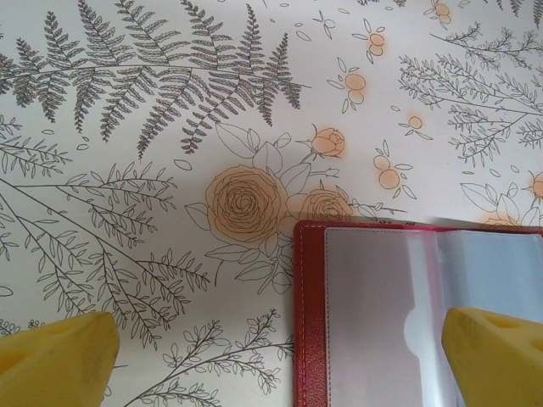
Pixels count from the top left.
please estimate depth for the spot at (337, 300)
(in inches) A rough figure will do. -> about 6 inches
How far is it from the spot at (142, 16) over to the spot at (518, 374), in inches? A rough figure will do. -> about 8 inches
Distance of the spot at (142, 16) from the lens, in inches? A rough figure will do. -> about 7 inches
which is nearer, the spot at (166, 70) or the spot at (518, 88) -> the spot at (166, 70)
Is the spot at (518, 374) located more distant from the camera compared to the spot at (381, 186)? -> no
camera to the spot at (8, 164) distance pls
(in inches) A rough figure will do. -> about 6 inches
